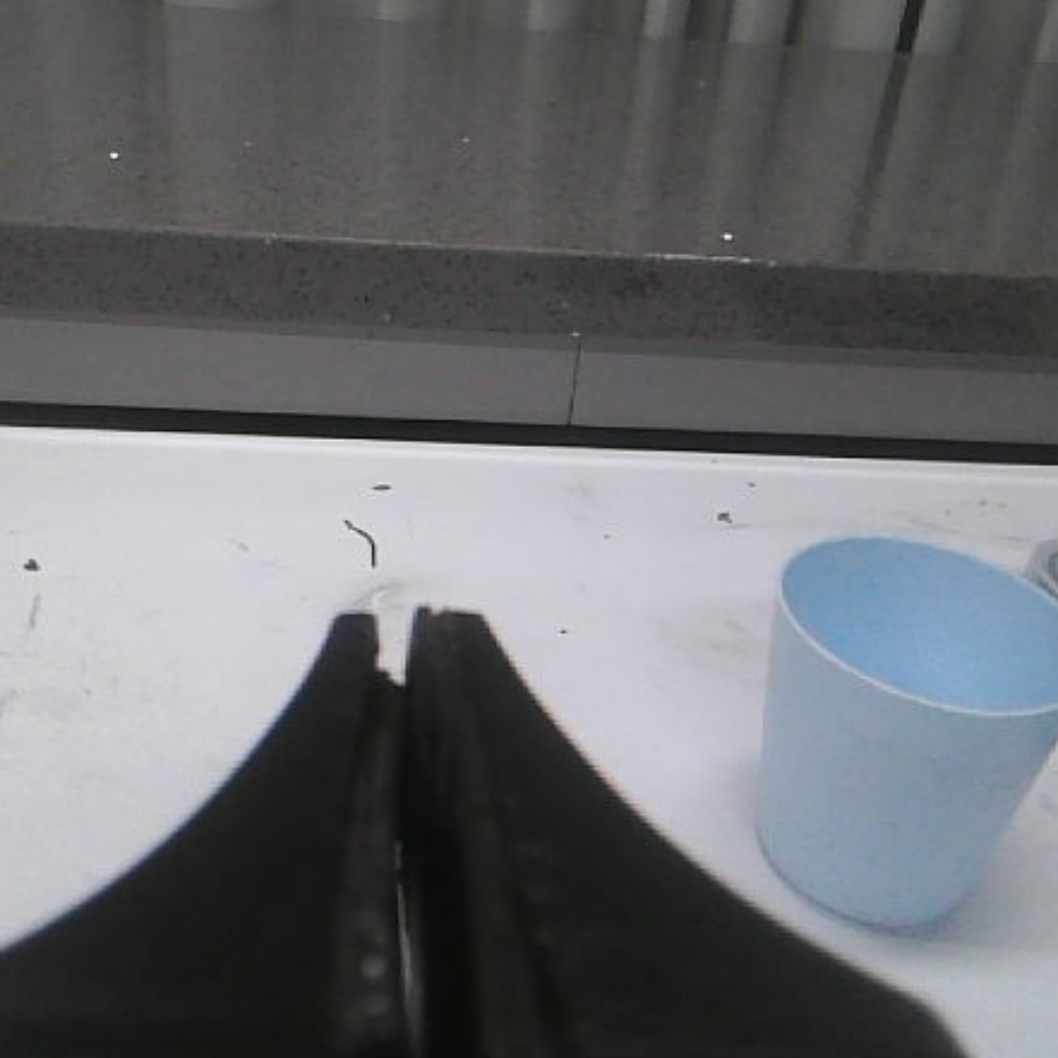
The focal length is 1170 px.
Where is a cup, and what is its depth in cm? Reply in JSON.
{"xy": [932, 675], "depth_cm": 33.8}
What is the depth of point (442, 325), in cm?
52.6
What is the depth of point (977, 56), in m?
1.12
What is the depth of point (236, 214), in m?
0.53
